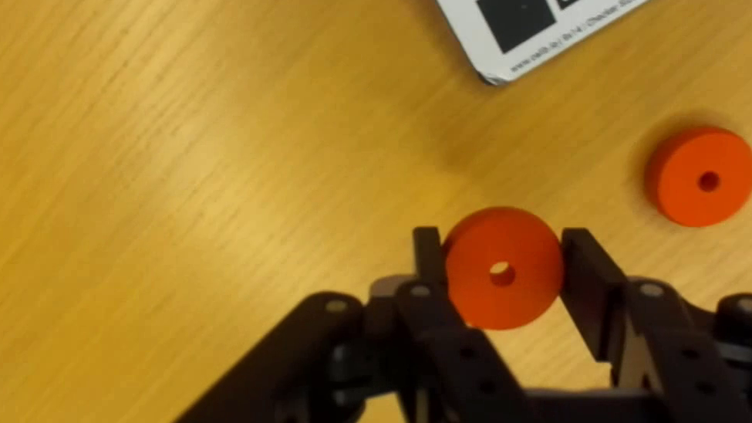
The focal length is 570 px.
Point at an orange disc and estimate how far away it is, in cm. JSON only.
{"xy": [502, 244], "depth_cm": 16.4}
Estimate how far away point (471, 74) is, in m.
0.196
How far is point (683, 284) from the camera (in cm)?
22.4
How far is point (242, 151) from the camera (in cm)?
20.3
